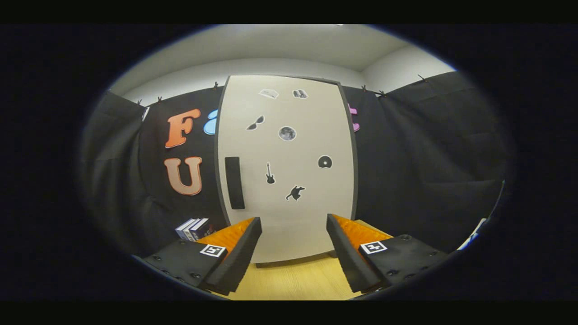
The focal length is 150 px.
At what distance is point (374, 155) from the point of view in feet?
3.348

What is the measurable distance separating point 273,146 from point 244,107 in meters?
0.148

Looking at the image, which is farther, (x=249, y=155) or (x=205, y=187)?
(x=205, y=187)

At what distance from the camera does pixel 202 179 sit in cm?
77.0

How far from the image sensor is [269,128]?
1.193 ft

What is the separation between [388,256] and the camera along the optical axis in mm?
57

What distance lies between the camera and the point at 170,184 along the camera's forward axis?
0.726 meters

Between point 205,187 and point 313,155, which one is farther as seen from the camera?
point 205,187

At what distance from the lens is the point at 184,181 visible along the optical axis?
74.6 centimetres

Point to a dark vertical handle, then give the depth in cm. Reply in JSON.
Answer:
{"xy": [234, 182], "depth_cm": 33.2}

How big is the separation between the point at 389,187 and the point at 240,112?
3.919 ft

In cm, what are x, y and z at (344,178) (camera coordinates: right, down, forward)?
(15.4, 3.4, 42.0)

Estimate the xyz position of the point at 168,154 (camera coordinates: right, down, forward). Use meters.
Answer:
(-0.823, -0.105, 0.722)

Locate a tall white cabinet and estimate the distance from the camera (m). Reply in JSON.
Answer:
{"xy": [289, 167], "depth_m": 0.378}

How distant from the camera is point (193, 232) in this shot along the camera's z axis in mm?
451

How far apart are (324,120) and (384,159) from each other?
90.3 cm

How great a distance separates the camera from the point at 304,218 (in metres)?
0.393

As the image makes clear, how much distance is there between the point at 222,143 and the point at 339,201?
0.373m

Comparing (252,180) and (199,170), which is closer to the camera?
(252,180)

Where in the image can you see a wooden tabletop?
(293, 280)
